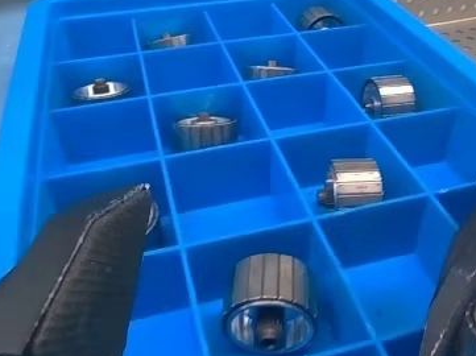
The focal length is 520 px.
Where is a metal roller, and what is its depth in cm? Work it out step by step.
Position in the image: (272, 307)
Endpoints: (270, 253), (270, 354)
Span in pixels = 354 - 253 = 101 px
Physical span ≈ 3.6 cm
Depth = focal length * physical span / span in pixels = 520 * 3.6 / 101 = 18.5 cm
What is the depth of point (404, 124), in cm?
26.9
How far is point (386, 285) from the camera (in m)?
0.219
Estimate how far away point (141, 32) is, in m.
0.361
